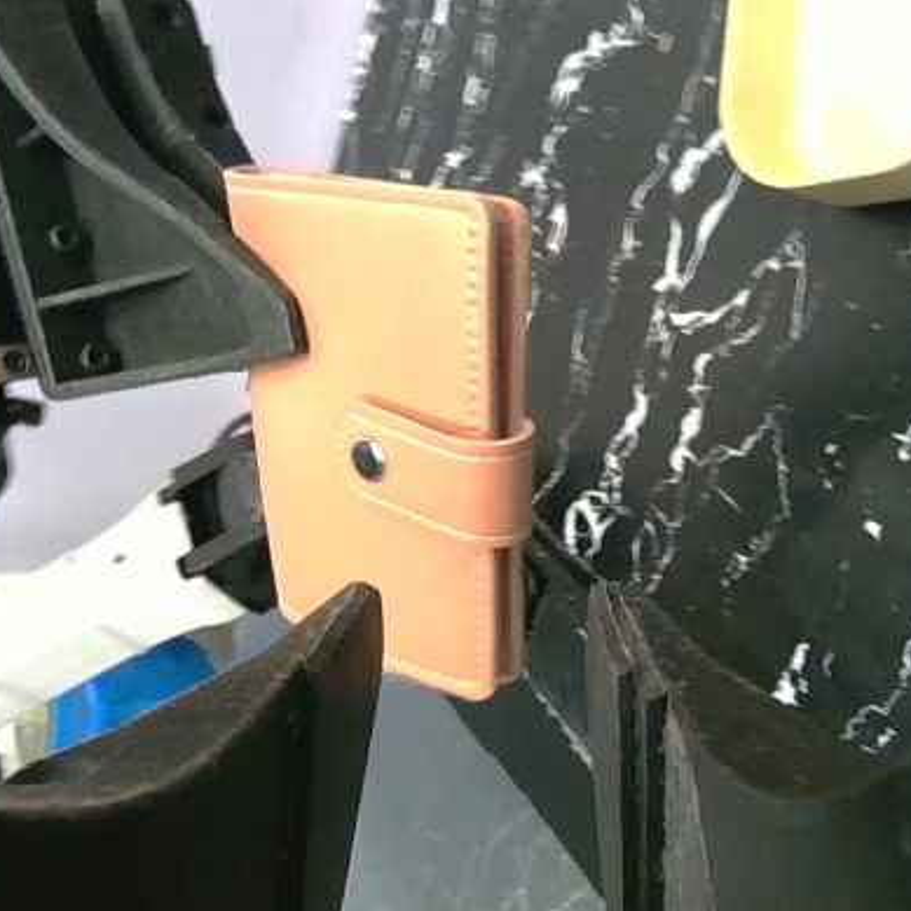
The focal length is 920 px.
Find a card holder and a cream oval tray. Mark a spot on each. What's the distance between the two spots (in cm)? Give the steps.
Card holder: pixel (394, 436), depth ≈ 18.5 cm
Cream oval tray: pixel (893, 50), depth ≈ 31.7 cm
Gap across the image ≈ 20.9 cm
Depth gap = 31.7 - 18.5 = 13.2 cm
Straight-line distance = √(gap across the image² + depth gap²) = √(20.9² + 13.2²) = 24.7 cm
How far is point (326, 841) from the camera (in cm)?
11.6
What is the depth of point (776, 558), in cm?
36.0
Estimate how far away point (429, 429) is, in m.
0.179
